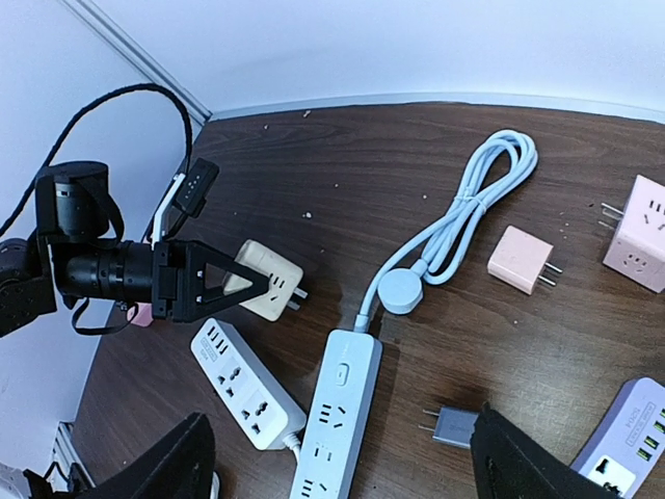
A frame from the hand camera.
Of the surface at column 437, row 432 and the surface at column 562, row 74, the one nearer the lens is the surface at column 437, row 432.
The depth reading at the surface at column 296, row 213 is 16.6 inches.
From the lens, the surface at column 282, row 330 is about 14.2 inches away.
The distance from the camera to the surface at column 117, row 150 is 22.2 inches.
